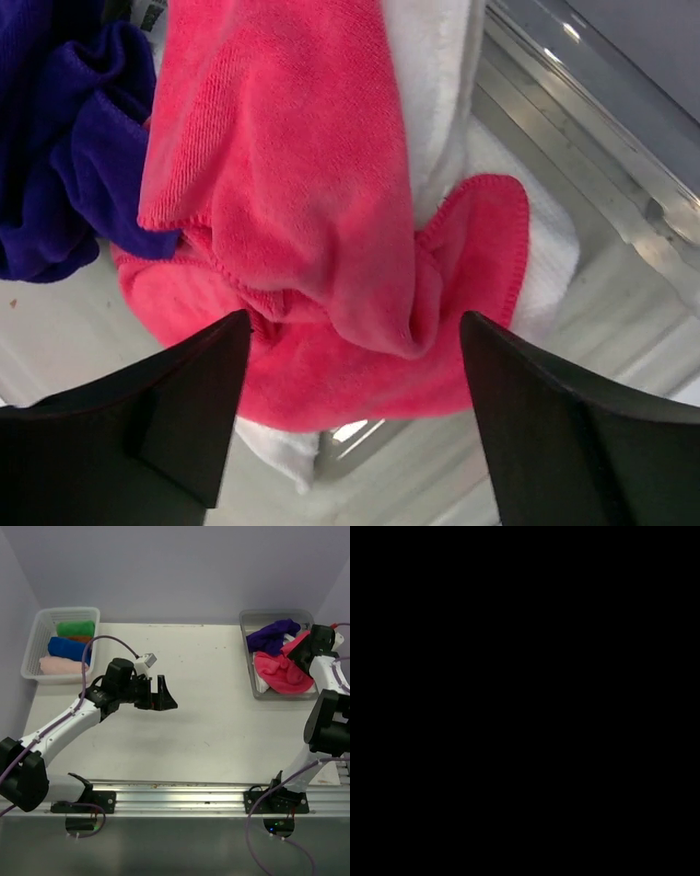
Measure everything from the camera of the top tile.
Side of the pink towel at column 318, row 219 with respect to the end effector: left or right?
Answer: Left
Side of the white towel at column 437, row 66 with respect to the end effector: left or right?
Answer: Right
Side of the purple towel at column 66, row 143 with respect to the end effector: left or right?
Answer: Left
